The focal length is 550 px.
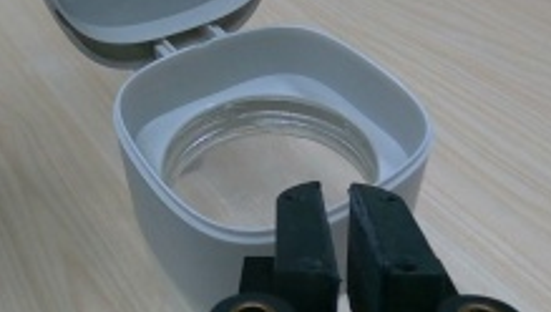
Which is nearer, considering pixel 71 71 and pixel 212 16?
pixel 212 16

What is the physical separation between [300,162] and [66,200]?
11.4cm

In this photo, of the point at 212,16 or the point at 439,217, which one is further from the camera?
the point at 439,217

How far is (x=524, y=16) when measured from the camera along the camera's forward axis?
1.274ft

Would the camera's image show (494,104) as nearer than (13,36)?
Yes

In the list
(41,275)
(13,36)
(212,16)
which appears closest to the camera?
(212,16)

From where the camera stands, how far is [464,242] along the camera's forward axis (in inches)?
9.53

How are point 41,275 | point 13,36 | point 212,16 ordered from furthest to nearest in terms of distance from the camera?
point 13,36, point 41,275, point 212,16

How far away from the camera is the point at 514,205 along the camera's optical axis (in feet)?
0.85

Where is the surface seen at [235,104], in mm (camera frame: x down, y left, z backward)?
(-16, 13, -180)

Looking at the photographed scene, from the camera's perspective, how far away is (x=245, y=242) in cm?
9.8

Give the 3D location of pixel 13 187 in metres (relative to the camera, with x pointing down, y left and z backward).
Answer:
(0.015, 0.125, -0.264)

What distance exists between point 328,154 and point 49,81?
0.561 ft

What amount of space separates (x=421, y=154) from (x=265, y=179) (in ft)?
0.50

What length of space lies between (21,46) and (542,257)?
322 mm

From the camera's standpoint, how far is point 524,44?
363 mm

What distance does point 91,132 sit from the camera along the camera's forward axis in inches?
11.56

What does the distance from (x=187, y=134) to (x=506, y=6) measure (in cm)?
31.6

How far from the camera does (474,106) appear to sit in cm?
31.3

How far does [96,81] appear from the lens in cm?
32.7

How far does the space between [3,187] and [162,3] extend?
149mm

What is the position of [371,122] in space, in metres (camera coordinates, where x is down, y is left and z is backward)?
(-0.010, -0.029, -0.164)

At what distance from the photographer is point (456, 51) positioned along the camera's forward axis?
35.5cm
